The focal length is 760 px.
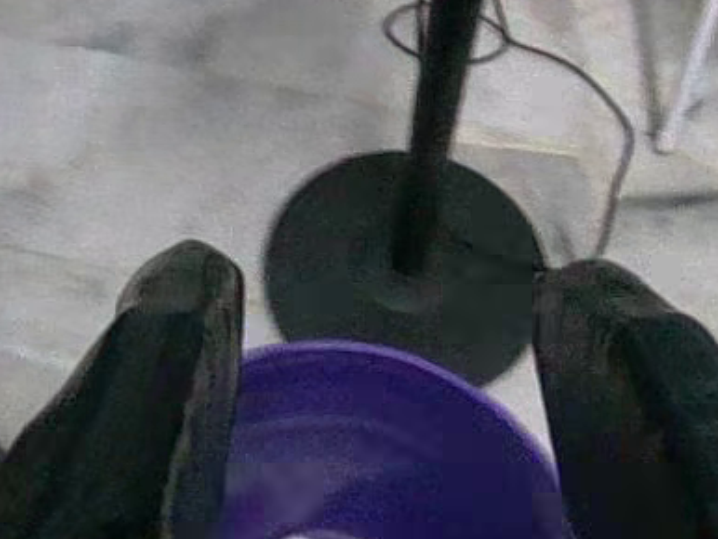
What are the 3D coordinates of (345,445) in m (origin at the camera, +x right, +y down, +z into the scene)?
(-0.010, 0.117, 0.505)

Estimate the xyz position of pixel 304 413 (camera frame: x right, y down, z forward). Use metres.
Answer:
(-0.034, 0.089, 0.467)

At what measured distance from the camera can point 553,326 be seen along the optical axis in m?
0.098

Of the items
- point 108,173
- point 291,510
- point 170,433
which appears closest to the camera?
point 170,433

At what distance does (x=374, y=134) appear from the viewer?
85.9 centimetres

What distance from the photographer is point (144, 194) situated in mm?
804

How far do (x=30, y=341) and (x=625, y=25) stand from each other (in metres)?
0.805

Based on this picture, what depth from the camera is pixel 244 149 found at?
838mm

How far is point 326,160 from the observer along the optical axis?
83.9 cm

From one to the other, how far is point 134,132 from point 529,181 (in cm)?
44.8

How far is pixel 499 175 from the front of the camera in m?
0.847

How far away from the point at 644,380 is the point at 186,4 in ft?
3.174

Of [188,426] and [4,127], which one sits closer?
[188,426]

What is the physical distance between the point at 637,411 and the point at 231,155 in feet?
2.612

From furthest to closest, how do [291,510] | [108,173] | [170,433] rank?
[108,173]
[291,510]
[170,433]

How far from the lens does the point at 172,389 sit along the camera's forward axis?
0.064m

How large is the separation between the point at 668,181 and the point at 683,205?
0.034 m

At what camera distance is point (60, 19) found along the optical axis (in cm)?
91.2

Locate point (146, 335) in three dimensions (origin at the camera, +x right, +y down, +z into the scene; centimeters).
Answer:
(-2.0, 0.6, 7.0)

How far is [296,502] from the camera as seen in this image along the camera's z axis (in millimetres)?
579

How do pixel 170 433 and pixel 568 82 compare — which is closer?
pixel 170 433

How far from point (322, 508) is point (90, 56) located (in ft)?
1.999
